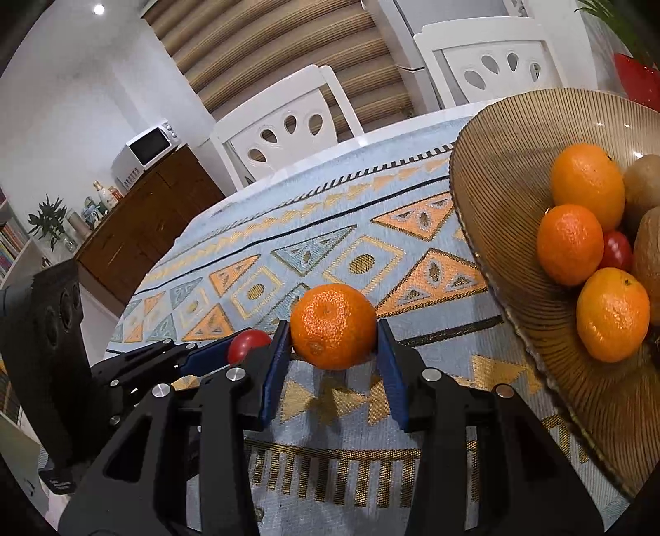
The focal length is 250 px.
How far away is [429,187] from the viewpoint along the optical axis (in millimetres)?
195

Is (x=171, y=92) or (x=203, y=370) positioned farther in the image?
(x=171, y=92)

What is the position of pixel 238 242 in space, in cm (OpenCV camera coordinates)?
(-11.0, -2.5, 29.3)

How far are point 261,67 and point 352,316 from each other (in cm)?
174.5

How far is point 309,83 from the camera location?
0.485 metres

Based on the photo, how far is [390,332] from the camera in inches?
4.20

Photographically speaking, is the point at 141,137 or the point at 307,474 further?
the point at 141,137

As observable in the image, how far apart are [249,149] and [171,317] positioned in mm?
490

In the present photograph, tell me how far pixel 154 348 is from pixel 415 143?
1.151ft

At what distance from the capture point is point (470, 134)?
0.367 ft

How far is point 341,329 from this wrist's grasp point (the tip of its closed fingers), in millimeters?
28

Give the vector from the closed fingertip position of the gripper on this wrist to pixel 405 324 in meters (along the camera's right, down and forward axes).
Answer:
(0.042, -0.002, 0.007)

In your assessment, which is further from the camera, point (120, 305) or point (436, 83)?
point (120, 305)

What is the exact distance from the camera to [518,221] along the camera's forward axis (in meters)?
0.117

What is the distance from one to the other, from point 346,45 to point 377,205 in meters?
1.535

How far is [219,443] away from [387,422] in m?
0.086

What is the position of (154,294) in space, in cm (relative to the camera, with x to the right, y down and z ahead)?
(-29.3, 5.2, 34.9)

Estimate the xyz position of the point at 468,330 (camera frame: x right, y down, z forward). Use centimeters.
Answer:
(7.2, 3.5, 11.5)

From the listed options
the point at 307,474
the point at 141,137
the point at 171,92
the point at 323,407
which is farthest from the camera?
the point at 171,92

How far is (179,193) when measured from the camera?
1366mm

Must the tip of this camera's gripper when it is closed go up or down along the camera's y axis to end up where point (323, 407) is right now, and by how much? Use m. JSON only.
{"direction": "down", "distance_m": 0.043}

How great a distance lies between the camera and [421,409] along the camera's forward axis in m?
0.064

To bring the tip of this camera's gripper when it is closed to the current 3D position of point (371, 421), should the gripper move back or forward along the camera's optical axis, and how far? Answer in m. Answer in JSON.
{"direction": "back", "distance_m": 0.021}

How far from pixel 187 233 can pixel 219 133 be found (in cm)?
28.9

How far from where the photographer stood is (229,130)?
56.2cm

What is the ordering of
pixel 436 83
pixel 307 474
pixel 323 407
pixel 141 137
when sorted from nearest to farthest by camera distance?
1. pixel 307 474
2. pixel 323 407
3. pixel 436 83
4. pixel 141 137

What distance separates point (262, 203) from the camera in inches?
14.44
